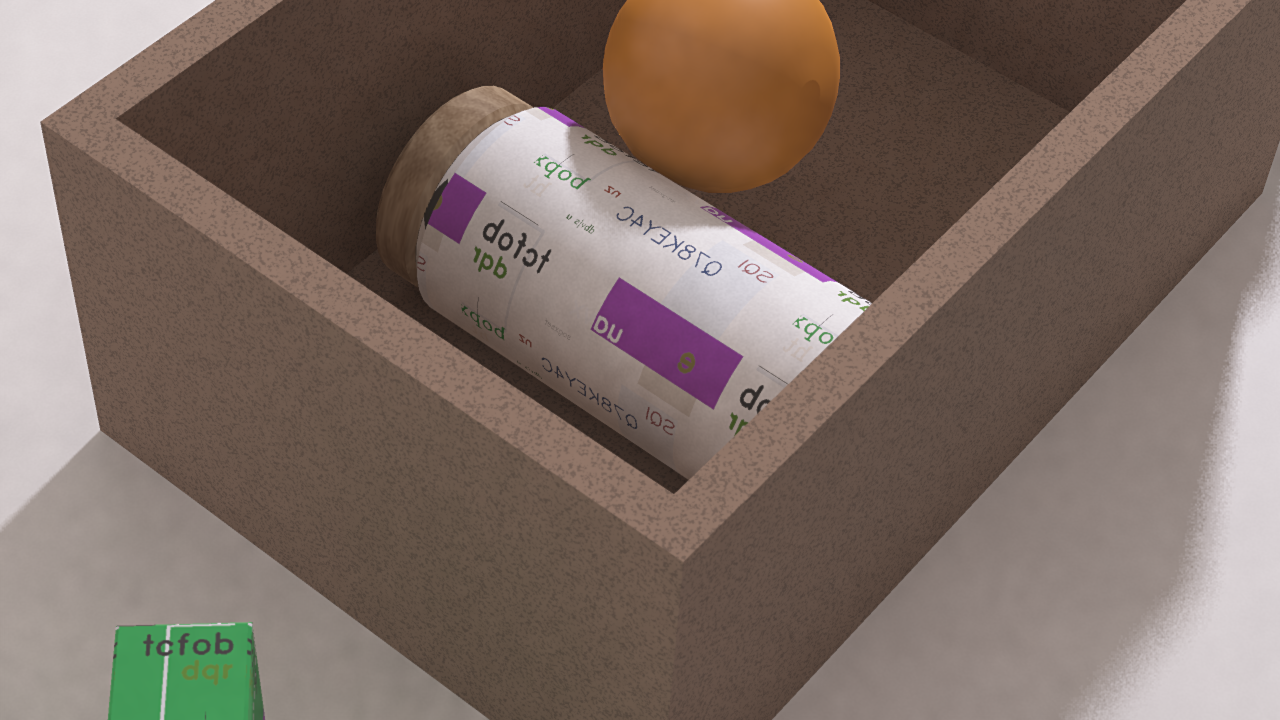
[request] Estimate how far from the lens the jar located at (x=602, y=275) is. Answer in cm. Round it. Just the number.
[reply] 66
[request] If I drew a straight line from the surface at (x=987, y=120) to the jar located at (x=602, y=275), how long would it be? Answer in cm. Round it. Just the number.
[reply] 19
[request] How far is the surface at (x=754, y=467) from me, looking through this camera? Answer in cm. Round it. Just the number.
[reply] 55
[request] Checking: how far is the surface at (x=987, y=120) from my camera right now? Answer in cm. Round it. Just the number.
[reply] 79
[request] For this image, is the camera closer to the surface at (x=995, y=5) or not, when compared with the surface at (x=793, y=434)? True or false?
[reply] false
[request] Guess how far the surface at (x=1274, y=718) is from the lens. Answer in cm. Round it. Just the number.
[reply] 66
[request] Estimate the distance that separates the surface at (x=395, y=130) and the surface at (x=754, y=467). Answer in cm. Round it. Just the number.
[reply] 21
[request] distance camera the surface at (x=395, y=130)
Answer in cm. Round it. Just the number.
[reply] 72
